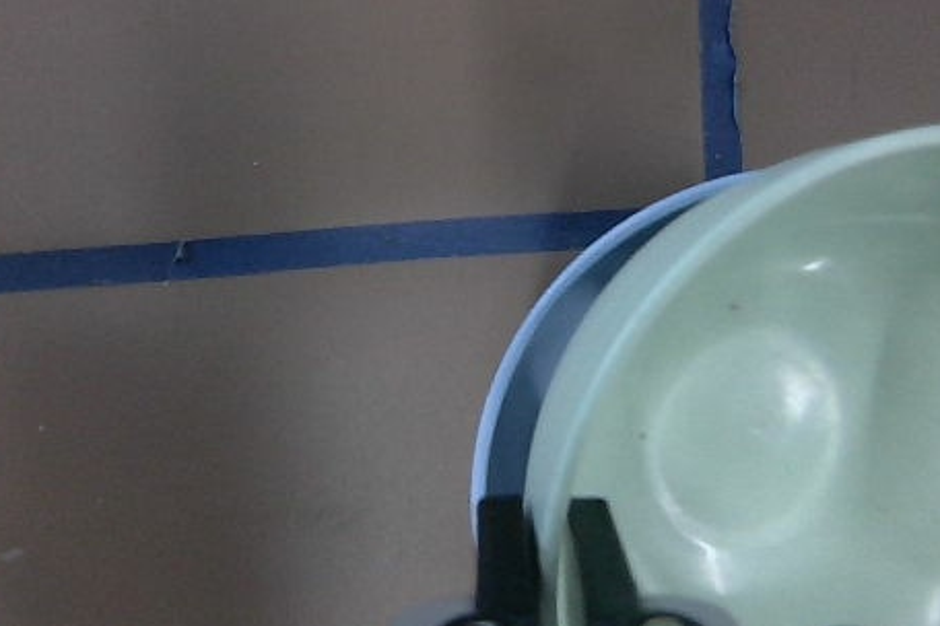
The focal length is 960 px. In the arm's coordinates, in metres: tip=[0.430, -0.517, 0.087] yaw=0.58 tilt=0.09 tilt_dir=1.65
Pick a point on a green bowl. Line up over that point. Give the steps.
Green bowl: pixel (842, 398)
Where the gripper would land: (506, 426)
Gap right in the image ~ 0.063 m
Gap up in the image ~ 0.019 m
Image right, in the arm's axes = (cos(yaw), sin(yaw)) = (cos(0.58), sin(0.58)) = (0.836, 0.548)
Image up, in the arm's axes = (-sin(yaw), cos(yaw)) = (-0.548, 0.836)
Move = gap right * image right + gap up * image up = 0.063 * (0.836, 0.548) + 0.019 * (-0.548, 0.836) = (0.042, 0.050) m
New position = tip + move = (0.430, -0.517) + (0.042, 0.050) = (0.472, -0.467) m
Length of the move = sqrt(0.042**2 + 0.050**2) = 0.065 m
Lined up to begin with (within 0.02 m)? 0.065 >= 0.02, so no
